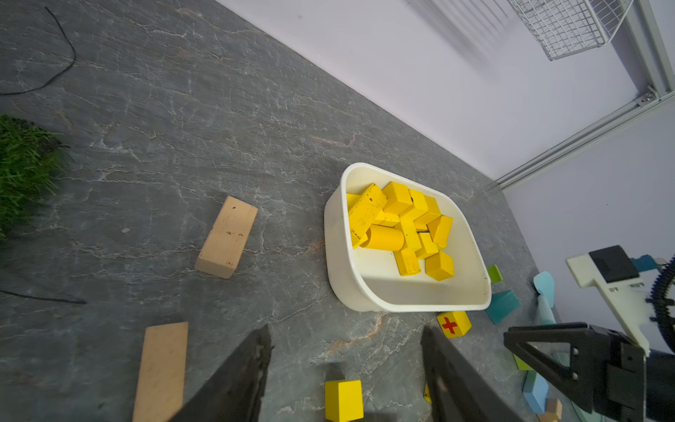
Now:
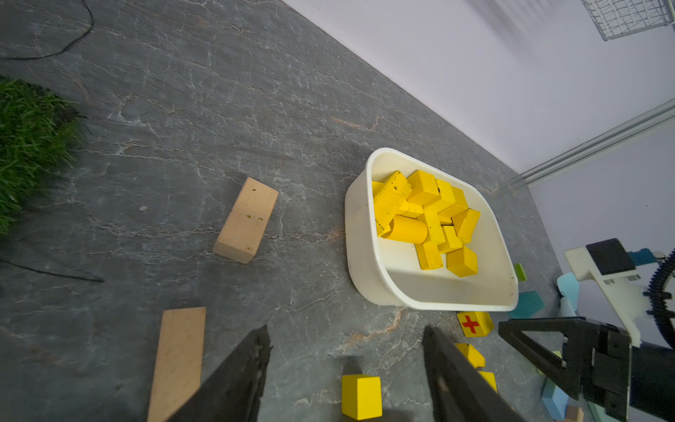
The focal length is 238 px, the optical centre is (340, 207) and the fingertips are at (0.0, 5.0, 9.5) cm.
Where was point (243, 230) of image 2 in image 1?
[224, 246]
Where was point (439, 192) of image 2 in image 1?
[412, 201]
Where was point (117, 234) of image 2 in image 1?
[99, 257]
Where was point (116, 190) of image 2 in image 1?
[99, 214]
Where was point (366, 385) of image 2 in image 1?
[347, 389]
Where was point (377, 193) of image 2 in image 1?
[352, 205]
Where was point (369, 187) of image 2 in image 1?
[343, 199]
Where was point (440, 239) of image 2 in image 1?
[416, 245]
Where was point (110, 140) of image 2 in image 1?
[92, 167]
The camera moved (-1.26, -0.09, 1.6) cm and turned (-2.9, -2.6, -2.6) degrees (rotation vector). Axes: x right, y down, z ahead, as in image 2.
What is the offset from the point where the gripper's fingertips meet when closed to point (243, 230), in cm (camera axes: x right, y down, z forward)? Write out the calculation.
In image 1: (224, 246)
Lens distortion: small
Corrected for the turn = (224, 246) rotated by (2.9, 2.6, 2.6) degrees = (236, 228)
Parallax in x = 236 - 243 = -7 px, too small to triangulate
Depth: about 18.6 cm
Right of the camera: about -7.6 cm
Down from the camera: about 1.6 cm
Offset = (right, down, depth) - fingertips = (-7.6, 1.6, 18.6) - (0.0, 5.0, 9.5) = (-7.6, -3.4, 9.1) cm
Between the fingers? no
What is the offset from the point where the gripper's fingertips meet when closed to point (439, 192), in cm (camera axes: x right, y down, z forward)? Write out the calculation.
In image 1: (412, 201)
Lens distortion: small
Corrected for the turn = (412, 201) rotated by (2.9, 2.6, 2.6) degrees = (425, 192)
Parallax in x = 425 - 439 = -14 px
Pixels from centre = 425 - 340 = 85 px
Depth = (focal length * move right - pixels from centre * move ahead) / parallax = (238 * (-1.26) - 85 * 1.6) / (-14) = (-299.88 - 136) / (-14) = -435.88 / (-14) = 31.1 cm
Right of the camera = (x - centre x) * depth / focal length = (439 - 340) * 31.1 / 238 = 12.9 cm
Down from the camera = (y - centre y) * depth / focal length = (192 - 207) * 31.1 / 238 = -2.0 cm
Offset = (right, down, depth) - fingertips = (12.9, -2.0, 31.1) - (0.0, 5.0, 9.5) = (12.9, -7.0, 21.6) cm
Between the fingers? no
